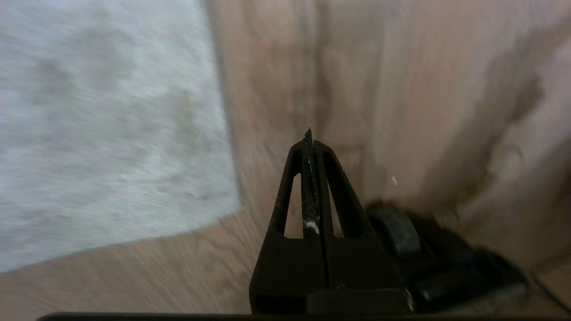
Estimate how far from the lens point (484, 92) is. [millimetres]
525
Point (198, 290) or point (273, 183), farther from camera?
point (198, 290)
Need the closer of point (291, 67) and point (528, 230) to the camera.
point (291, 67)
